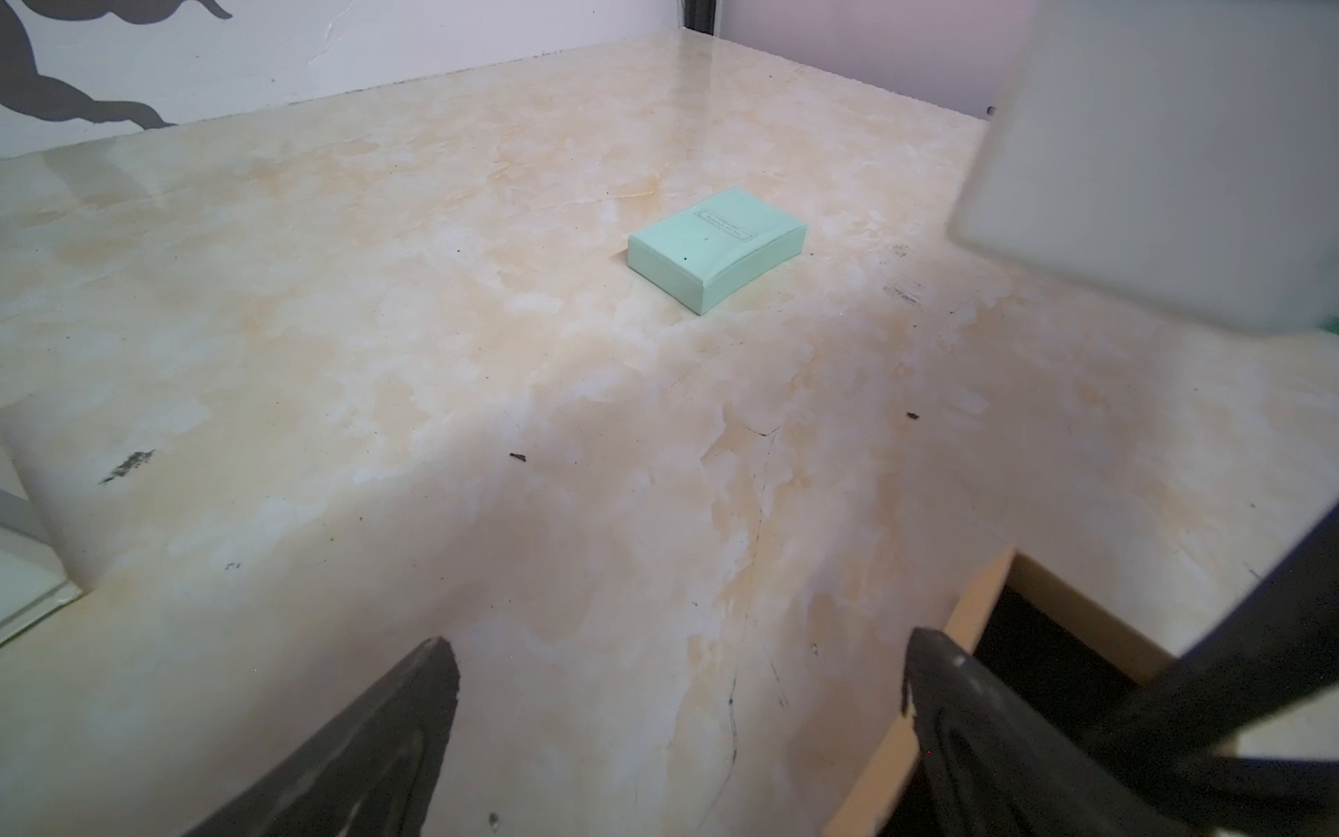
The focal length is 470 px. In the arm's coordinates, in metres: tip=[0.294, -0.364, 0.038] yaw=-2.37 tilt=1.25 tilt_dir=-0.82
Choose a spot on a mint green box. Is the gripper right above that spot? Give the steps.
Mint green box: at (713, 245)
Going straight down, the gripper lands at: (668, 706)
Error right in the picture ≈ 0.017 m
Error up in the picture ≈ 0.174 m
Picture right, in the arm's axes = (cos(yaw), sin(yaw)) = (cos(-2.37), sin(-2.37)) = (-0.717, -0.697)
Picture up, in the arm's axes = (-sin(yaw), cos(yaw)) = (0.697, -0.717)
Move = error right · picture right + error up · picture up = 0.017 · (-0.717, -0.697) + 0.174 · (0.697, -0.717) = (0.109, -0.137) m
Target = tip + move = (0.294, -0.364) + (0.109, -0.137) = (0.403, -0.501) m
Distance to move = √(0.109² + (-0.137)²) = 0.175 m
Lined up (within 0.02 m)? 0.175 ≥ 0.02, so no
